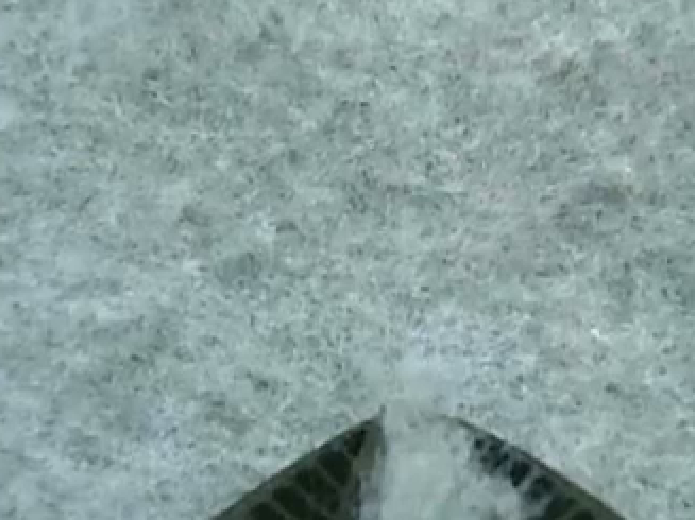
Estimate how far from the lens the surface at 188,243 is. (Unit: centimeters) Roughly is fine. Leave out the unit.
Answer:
14
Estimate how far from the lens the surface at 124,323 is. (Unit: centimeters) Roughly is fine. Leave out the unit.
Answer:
14
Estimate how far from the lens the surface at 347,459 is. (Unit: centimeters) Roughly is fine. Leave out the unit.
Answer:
12
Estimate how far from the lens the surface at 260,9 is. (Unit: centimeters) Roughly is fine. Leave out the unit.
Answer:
14
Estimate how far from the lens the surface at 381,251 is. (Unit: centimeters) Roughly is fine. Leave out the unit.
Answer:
14
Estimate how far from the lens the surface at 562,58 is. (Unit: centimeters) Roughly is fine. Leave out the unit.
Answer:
14
